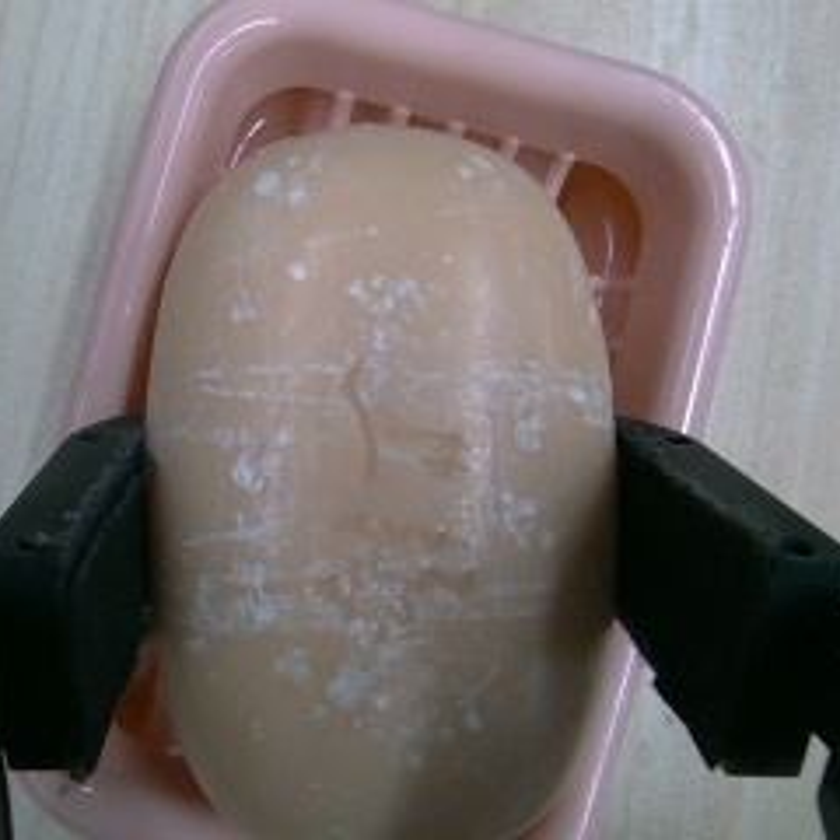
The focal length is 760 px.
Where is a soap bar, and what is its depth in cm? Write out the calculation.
Location: (383, 498)
Opposite edges: (155, 483), (614, 483)
Size in the image = 614 - 155 = 459 px
Actual size ~ 5.0 cm
Distance from the camera = focal length * actual size / size in the image = 760 * 5.0 / 459 = 8.3 cm
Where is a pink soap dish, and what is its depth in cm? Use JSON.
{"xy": [285, 68], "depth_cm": 10.9}
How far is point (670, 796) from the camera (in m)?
0.14
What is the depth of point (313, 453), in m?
0.08
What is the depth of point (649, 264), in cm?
11.4
